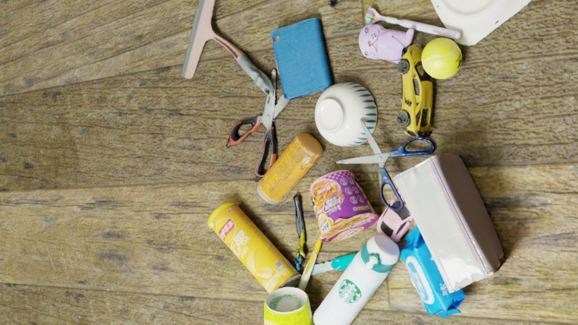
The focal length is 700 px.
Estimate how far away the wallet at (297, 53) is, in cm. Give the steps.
Edge pixels: (294, 23), (309, 94)
Real size parallel to the image plane ≈ 13.4 cm
Apparent size = √((309 - 294)² + (94 - 23)²) = 73 px
Distance = focal length · real size / apparent size = 700 · 13.4 / 73 = 128.5 cm
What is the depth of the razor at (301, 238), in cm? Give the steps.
Edge pixels: (299, 194), (300, 271)
Real size parallel to the image plane ≈ 14.8 cm
Apparent size = √((300 - 299)² + (271 - 194)²) = 77 px
Distance = focal length · real size / apparent size = 700 · 14.8 / 77 = 134.5 cm
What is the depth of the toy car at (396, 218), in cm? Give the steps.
Edge pixels: (398, 195), (377, 231)
Real size parallel to the image plane ≈ 7.2 cm
Apparent size = √((398 - 377)² + (231 - 195)²) = 42 px
Distance = focal length · real size / apparent size = 700 · 7.2 / 42 = 120.0 cm
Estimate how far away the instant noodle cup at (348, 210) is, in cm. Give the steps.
Edge pixels: (321, 176), (353, 235)
Real size parallel to the image plane ≈ 11.8 cm
Apparent size = √((353 - 321)² + (235 - 176)²) = 67 px
Distance = focal length · real size / apparent size = 700 · 11.8 / 67 = 123.3 cm
